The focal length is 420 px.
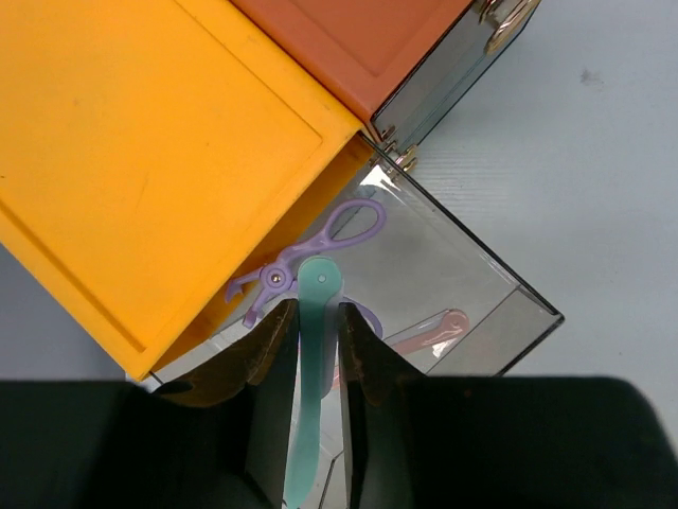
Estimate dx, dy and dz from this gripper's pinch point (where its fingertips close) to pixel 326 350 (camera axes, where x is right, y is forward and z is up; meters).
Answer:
(0.002, 0.015, -0.018)

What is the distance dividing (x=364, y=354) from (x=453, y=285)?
1.036ft

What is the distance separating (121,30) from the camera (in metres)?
0.18

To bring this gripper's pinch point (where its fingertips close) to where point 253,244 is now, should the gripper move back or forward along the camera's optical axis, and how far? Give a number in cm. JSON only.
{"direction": "forward", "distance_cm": 3.2}

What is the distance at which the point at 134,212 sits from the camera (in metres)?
0.19

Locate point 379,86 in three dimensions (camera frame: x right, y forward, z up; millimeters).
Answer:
(18, 164, 69)

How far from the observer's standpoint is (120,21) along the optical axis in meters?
0.18

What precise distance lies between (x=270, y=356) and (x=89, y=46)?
17.6 cm

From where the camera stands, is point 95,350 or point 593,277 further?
point 95,350

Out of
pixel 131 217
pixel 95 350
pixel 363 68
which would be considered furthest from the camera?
pixel 95 350

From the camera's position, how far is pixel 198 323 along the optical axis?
0.24 meters

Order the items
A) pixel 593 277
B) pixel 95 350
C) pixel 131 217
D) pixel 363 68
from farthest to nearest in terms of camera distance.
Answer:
pixel 95 350 > pixel 593 277 > pixel 131 217 > pixel 363 68

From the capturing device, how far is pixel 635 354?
0.37 m

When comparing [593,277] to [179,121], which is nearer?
[179,121]

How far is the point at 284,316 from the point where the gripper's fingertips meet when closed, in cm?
1.6

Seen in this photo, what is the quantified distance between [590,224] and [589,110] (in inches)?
3.87

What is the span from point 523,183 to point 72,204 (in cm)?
34.8

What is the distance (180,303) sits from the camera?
0.19m

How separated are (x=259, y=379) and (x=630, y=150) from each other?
15.60 inches

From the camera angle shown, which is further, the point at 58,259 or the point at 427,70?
the point at 58,259

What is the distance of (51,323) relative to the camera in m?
0.42

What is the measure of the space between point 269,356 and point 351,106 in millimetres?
112

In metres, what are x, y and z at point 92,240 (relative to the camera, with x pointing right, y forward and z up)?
(-0.117, 0.198, 0.010)

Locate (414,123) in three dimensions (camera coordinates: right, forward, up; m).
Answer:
(0.051, 0.266, 0.089)

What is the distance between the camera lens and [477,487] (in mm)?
33

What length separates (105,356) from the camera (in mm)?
486

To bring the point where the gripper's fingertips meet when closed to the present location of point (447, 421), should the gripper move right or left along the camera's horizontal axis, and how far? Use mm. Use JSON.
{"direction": "right", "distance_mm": 16}
